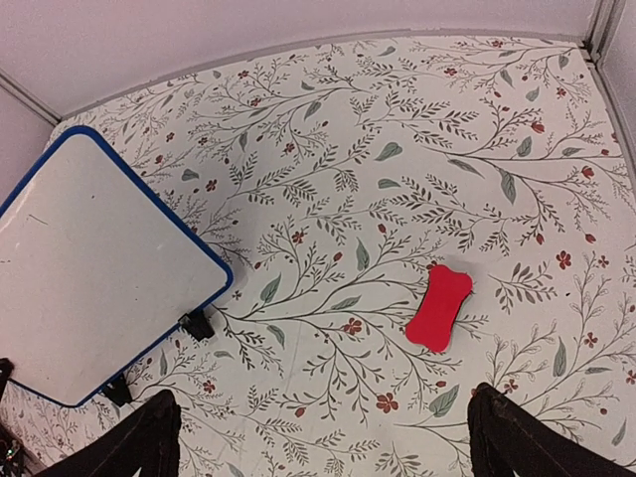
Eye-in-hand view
### how far sideways is the red eraser from the tool tip
I need it in millimeters. Format: JSON Count left as positive.
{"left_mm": -88}

### how far sideways is the whiteboard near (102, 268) from the tool tip
I need it in millimeters. Format: JSON Positive means left.
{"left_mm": 190}

### Measured only along the gripper's pointing direction, how far away from the fingertips is the red eraser in millimeters? Format: JSON
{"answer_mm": 140}

